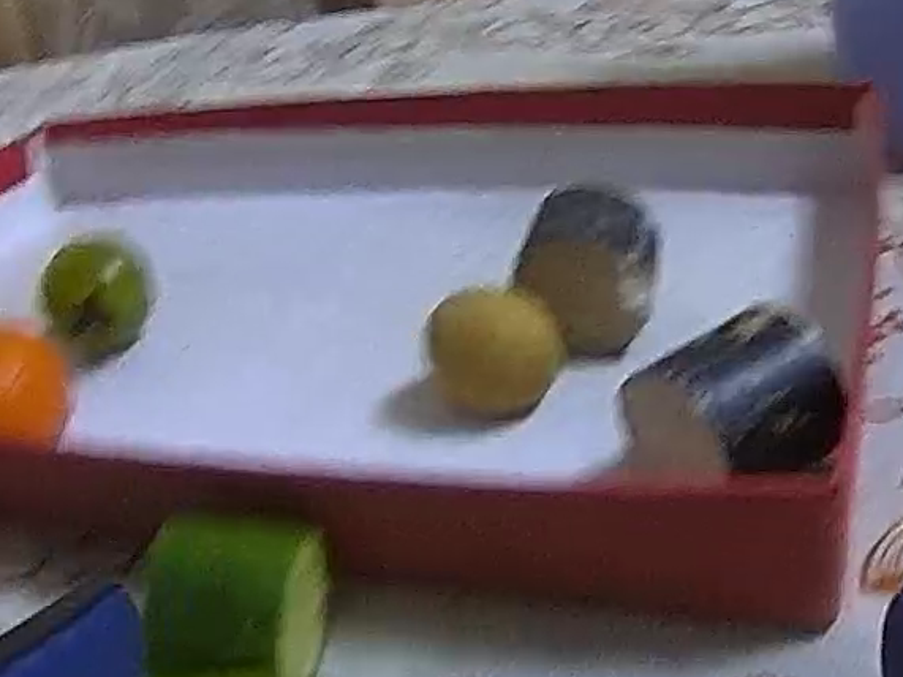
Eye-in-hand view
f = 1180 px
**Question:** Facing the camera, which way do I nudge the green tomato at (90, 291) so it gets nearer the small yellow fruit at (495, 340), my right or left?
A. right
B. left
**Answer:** B.

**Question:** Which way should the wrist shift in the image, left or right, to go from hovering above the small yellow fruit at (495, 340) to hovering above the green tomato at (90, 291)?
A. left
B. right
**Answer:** A.

